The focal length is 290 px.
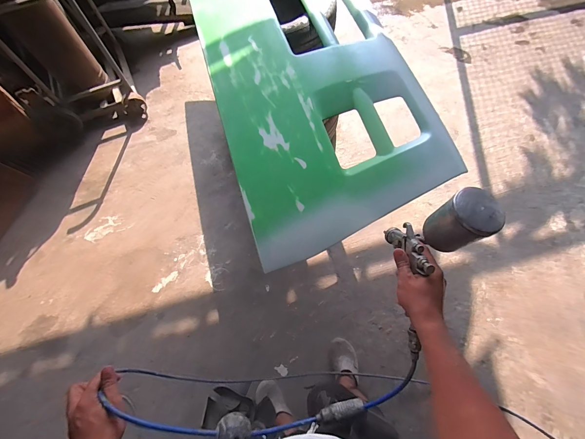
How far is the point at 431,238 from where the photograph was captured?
1.613 ft

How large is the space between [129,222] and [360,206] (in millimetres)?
1309

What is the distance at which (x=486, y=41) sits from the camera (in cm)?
209.4

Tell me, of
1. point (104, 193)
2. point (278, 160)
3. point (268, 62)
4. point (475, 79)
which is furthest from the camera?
point (475, 79)

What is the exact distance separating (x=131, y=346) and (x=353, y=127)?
5.523 ft

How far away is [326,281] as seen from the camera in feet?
4.61

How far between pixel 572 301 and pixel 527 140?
37.40 inches

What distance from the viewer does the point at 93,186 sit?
1627mm

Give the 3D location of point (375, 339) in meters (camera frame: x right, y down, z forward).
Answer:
(0.381, 0.551, 1.319)

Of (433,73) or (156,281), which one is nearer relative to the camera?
(156,281)

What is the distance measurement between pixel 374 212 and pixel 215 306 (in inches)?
36.50

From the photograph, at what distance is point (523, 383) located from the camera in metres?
1.23

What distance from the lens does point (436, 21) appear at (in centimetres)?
219.4

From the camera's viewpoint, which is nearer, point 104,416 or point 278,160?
point 104,416

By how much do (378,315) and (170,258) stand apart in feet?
3.46

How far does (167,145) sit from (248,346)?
127.0 cm

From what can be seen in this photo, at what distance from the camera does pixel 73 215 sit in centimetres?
152.1

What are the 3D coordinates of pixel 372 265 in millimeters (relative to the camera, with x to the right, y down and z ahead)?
(399, 229, 1432)

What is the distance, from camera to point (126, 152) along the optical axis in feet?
5.72

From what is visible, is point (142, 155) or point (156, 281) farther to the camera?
point (142, 155)

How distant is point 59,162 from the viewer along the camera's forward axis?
169.9 cm

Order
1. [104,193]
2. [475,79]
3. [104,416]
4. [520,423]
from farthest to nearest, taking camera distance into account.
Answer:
[475,79]
[104,193]
[520,423]
[104,416]

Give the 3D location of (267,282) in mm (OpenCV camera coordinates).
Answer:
(-124, 309, 1420)
